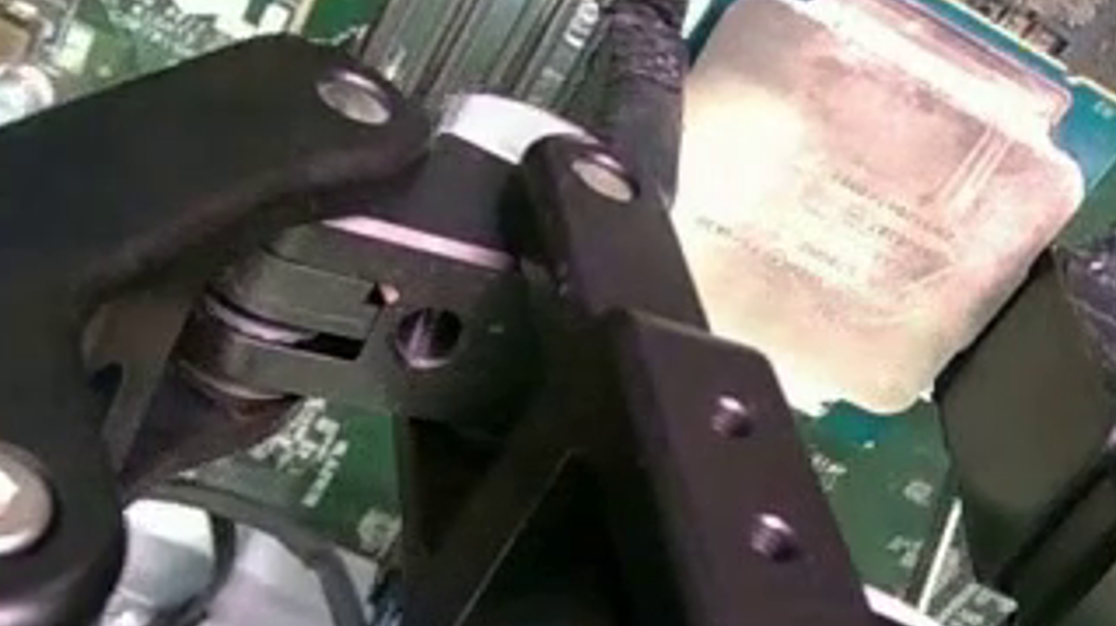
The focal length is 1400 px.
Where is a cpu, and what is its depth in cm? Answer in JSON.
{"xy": [855, 159], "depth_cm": 14.0}
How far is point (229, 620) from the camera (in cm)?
29.2
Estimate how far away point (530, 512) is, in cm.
9.0
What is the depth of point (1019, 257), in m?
0.148
